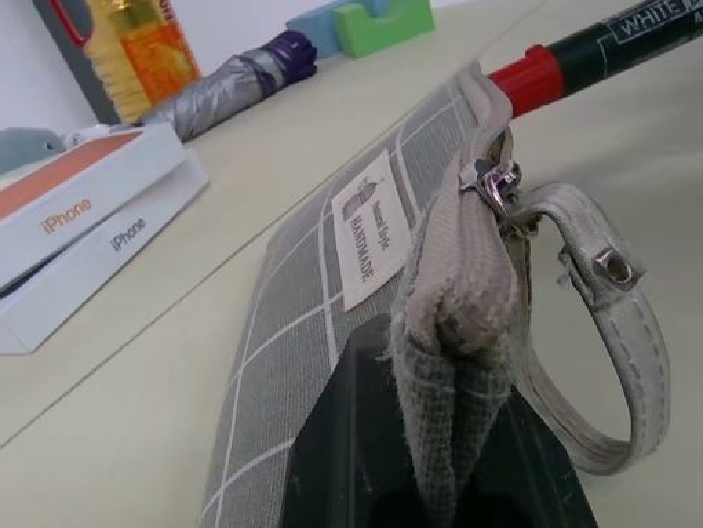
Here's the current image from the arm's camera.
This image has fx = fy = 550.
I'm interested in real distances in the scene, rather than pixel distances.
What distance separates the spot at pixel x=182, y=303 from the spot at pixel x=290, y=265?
approx 3.8 in
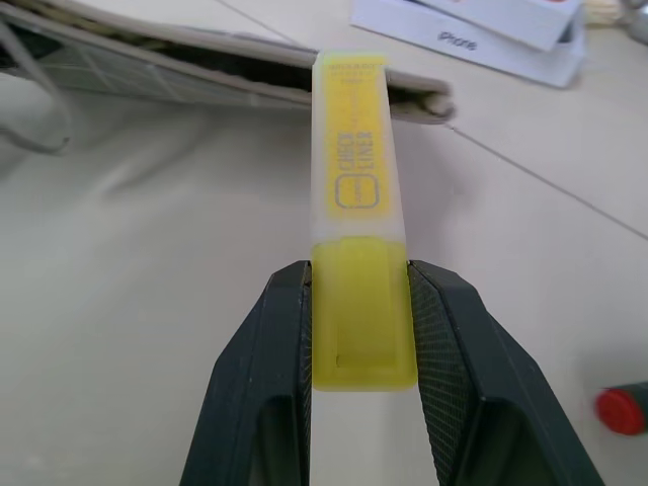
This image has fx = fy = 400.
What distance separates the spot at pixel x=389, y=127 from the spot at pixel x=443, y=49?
approx 9.3 in
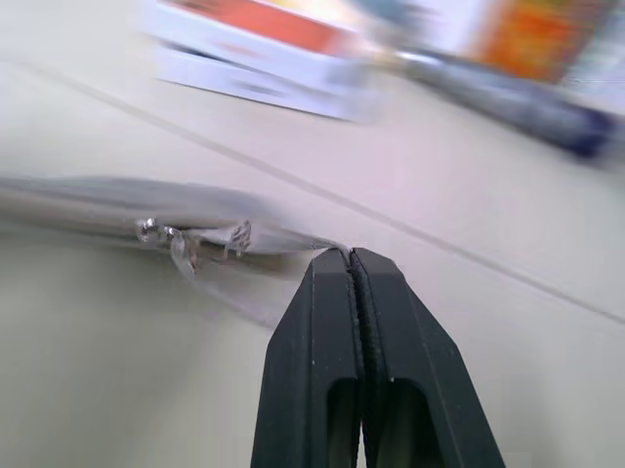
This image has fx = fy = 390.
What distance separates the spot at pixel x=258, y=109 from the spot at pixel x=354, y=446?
approx 12.7 in
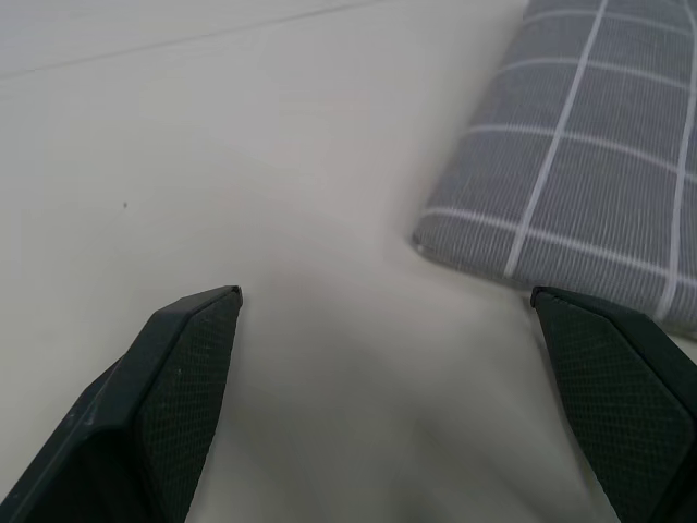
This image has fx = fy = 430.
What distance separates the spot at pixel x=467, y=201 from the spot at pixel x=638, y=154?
approx 1.9 in
